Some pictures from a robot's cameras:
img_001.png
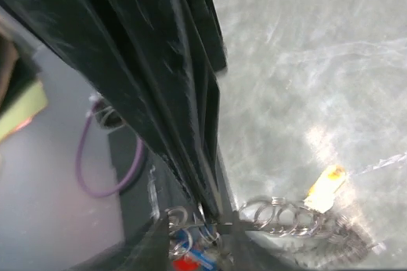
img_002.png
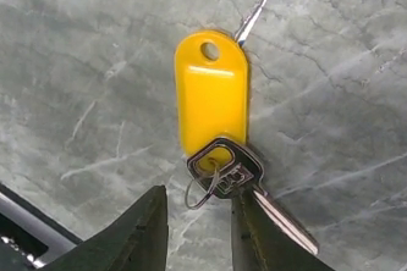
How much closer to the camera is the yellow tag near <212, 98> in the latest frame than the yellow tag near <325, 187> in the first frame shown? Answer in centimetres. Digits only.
20.4
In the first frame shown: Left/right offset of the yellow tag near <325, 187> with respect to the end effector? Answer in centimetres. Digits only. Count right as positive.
13.5
